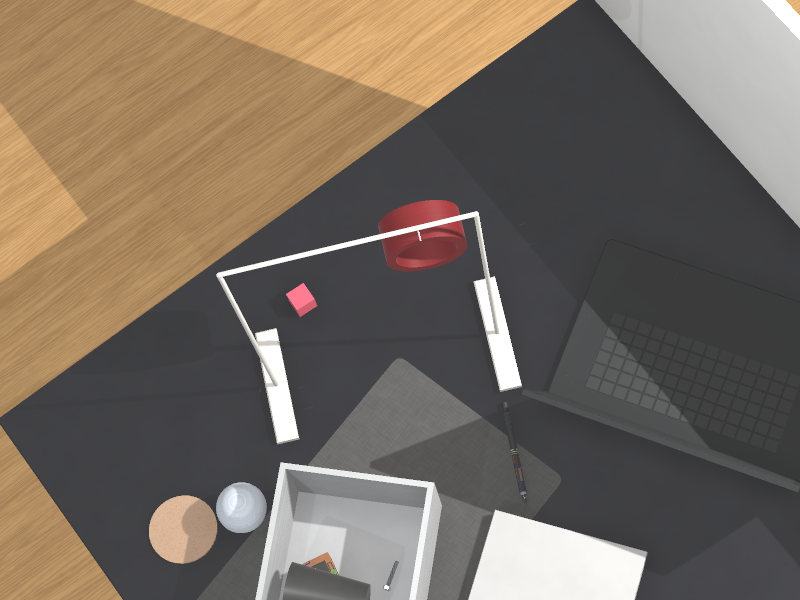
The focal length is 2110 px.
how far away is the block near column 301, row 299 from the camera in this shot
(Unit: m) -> 2.87
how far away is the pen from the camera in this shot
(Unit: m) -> 2.79
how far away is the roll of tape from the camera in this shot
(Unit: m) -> 2.49
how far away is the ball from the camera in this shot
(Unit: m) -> 2.75
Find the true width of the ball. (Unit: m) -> 0.07
